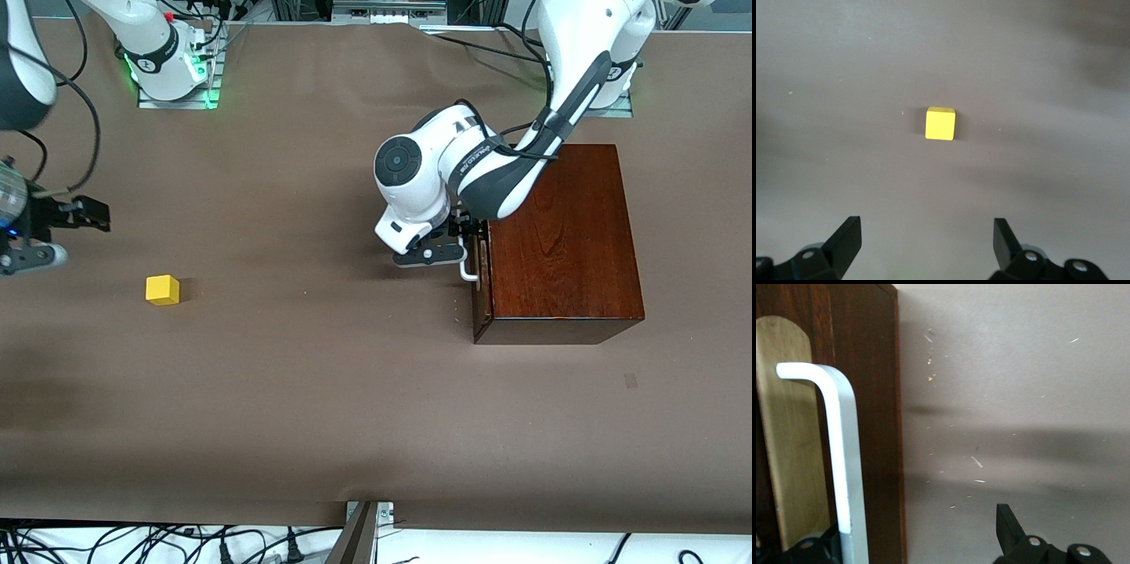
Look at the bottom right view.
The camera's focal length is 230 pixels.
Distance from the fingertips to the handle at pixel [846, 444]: 8.2 centimeters.
